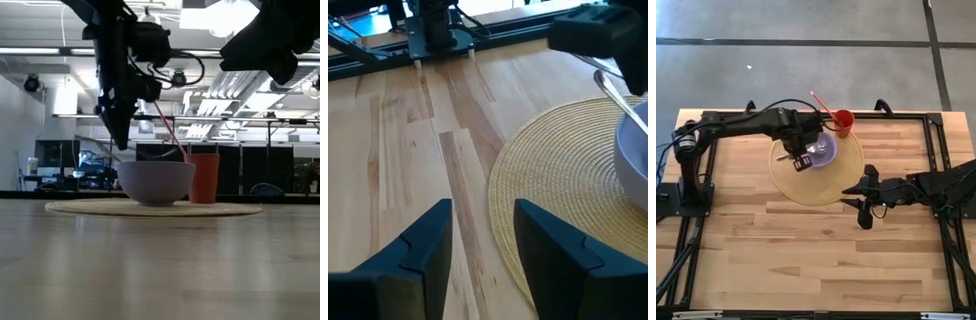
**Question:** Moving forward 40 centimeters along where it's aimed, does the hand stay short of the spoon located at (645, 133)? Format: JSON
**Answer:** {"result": false}

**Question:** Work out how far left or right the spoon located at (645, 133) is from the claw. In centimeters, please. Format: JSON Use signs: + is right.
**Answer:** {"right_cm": 17.3}

